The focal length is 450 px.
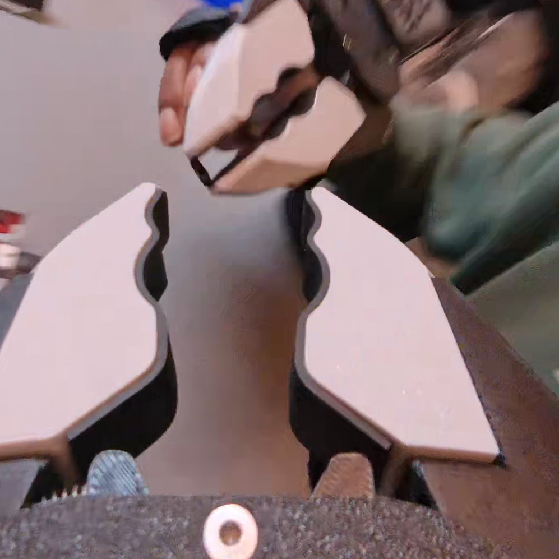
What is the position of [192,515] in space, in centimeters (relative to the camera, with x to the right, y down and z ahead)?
(-1.0, 2.6, 5.4)

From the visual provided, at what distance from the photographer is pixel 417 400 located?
0.073 m

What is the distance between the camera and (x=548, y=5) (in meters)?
0.855

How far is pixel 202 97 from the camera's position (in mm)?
151

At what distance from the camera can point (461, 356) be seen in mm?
81

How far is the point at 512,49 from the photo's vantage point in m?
0.876

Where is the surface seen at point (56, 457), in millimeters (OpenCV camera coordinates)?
(-30, 23, 62)

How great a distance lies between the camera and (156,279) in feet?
0.337

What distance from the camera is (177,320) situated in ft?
0.949

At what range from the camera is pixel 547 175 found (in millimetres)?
334

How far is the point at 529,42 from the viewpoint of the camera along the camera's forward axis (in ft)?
2.853

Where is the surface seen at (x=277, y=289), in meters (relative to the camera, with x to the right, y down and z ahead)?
(-0.004, 0.005, 0.372)
